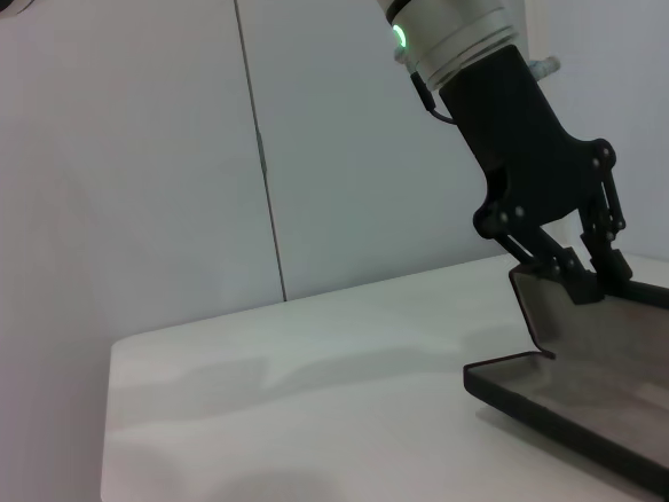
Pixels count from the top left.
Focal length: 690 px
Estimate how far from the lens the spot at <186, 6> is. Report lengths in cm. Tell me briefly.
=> Maybe 72 cm.
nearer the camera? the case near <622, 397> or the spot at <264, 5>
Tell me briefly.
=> The case near <622, 397> sits closer.
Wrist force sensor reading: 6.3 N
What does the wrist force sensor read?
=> The wrist force sensor reads 6.3 N.
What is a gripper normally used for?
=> Grasping and holding objects
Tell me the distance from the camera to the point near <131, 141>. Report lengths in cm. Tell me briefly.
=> Looks like 74 cm.
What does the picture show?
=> A robot arm with a black gripper reaches toward an open, dark-edged container on a white surface in front of pale panels.
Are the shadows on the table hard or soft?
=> Mostly soft
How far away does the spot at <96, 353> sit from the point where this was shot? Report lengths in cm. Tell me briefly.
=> 77 cm.
